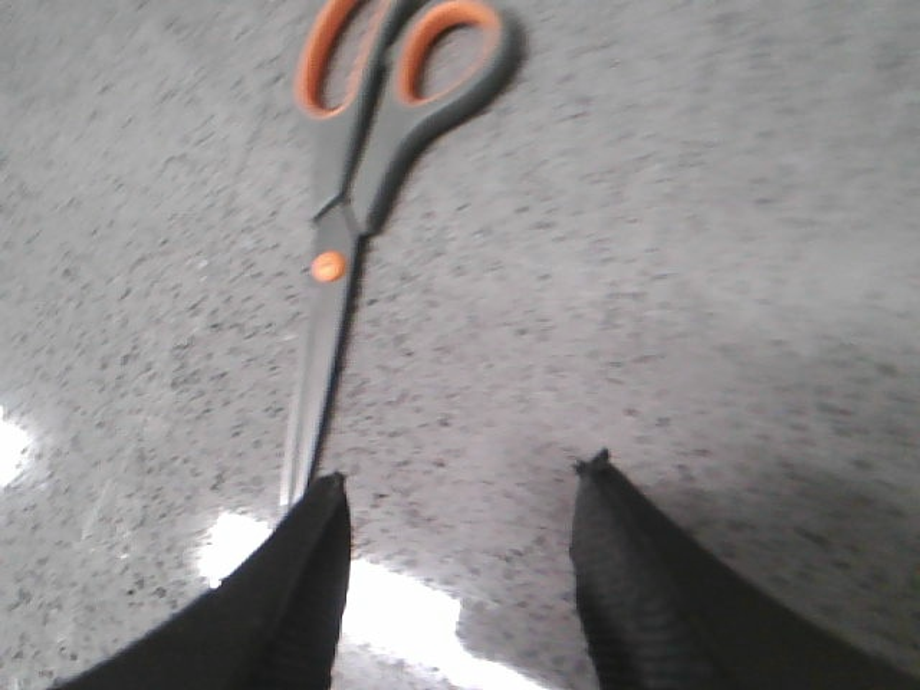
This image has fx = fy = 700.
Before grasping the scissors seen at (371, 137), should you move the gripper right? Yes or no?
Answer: no
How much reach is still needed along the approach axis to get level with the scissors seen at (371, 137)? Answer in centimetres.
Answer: 15 centimetres more.
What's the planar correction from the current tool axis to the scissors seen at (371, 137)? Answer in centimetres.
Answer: You'd move 3 centimetres to the left and 5 centimetres up.
